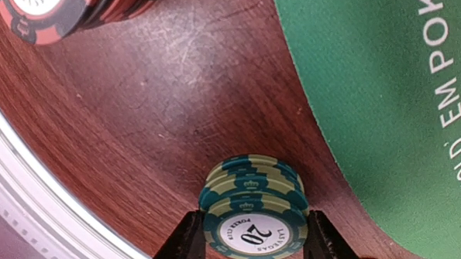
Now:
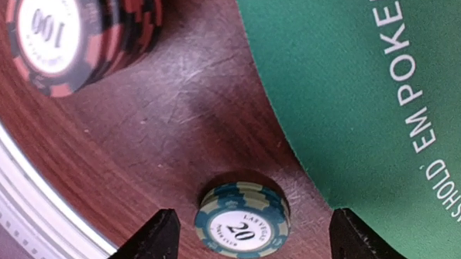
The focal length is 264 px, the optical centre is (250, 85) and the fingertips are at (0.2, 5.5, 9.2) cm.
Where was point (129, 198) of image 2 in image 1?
[124, 173]
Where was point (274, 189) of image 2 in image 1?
[290, 164]
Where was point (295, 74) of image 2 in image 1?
[323, 29]
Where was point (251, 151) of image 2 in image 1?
[267, 118]
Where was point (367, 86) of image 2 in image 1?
[400, 48]
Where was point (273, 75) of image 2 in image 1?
[299, 29]
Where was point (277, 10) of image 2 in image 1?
out of view
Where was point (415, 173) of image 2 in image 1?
[439, 150]
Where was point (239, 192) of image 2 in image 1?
[252, 166]
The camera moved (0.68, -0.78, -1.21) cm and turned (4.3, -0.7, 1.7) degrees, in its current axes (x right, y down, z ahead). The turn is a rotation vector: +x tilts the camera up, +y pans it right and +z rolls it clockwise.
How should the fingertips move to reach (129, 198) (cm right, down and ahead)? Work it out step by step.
In image 1: (124, 173)
Lens distortion: too large to triangulate
Depth ≈ 11.1 cm
Right of the camera ≈ -5.9 cm
Down from the camera ≈ 5.5 cm
From the fingertips = (right, down, depth) − fingertips = (-5.9, 5.5, 11.1) − (0.2, 5.5, 9.2) = (-6.1, 0.0, 1.9) cm
Between the fingers? no
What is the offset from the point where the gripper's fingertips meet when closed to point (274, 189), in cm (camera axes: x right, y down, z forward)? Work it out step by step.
In image 1: (290, 164)
Lens distortion: small
With the camera's turn undone = (290, 164) rotated by (-4.3, 0.7, -1.7) degrees = (297, 185)
Shift in x = 297 − 274 = 23 px
Pixels from centre = 297 − 250 = 47 px
Depth = (focal length × move right − pixels from centre × move ahead) / shift = (264 × 0.68 − 47 × (-1.21)) / 23 = (179.52 − (-56.87)) / 23 = 236.39 / 23 = 10.3 cm
Right of the camera ≈ 1.0 cm
Down from the camera ≈ 4.3 cm
From the fingertips = (right, down, depth) − fingertips = (1.0, 4.3, 10.3) − (0.2, 5.5, 9.2) = (0.8, -1.2, 1.1) cm
Between the fingers? maybe
